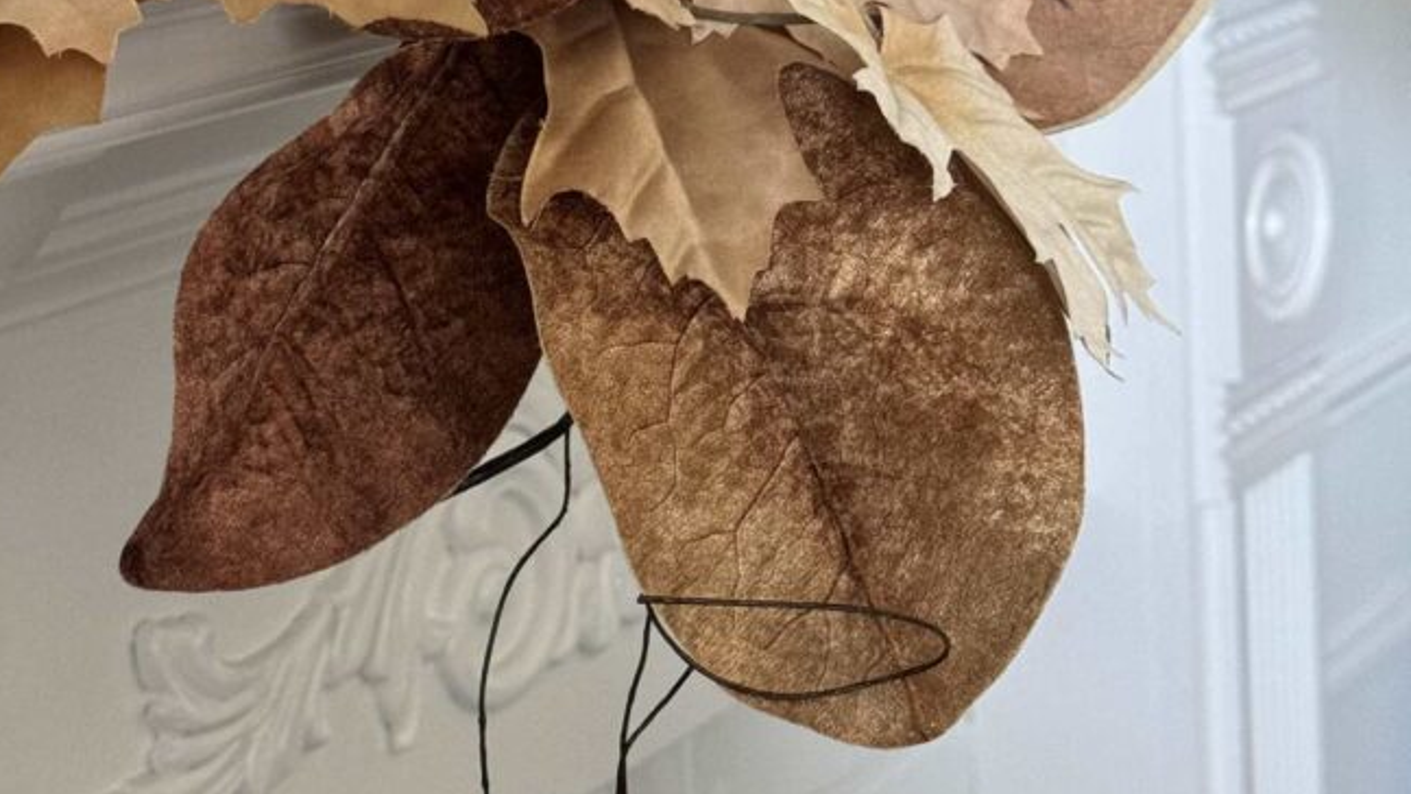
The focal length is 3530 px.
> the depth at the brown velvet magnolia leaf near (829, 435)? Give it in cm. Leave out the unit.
79.3
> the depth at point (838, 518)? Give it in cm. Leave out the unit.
78.9
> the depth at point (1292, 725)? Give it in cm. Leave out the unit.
139.3
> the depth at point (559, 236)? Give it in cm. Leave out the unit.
78.8
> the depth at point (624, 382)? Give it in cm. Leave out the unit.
78.1
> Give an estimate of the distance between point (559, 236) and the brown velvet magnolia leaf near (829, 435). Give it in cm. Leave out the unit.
7.6
